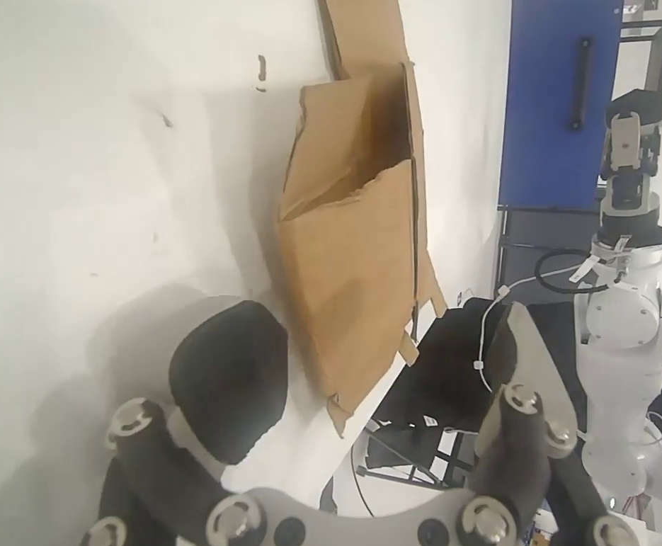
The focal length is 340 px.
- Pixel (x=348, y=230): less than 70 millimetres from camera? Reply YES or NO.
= NO
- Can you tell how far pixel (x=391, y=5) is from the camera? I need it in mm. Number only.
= 182
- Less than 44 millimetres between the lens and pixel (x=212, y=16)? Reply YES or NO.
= NO
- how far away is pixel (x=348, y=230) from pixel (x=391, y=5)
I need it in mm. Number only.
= 139
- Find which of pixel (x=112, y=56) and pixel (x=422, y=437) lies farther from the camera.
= pixel (x=422, y=437)
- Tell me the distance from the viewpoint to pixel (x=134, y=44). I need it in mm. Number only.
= 88
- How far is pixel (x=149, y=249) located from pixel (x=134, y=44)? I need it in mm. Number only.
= 50
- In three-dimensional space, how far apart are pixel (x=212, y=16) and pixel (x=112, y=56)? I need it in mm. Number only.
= 35
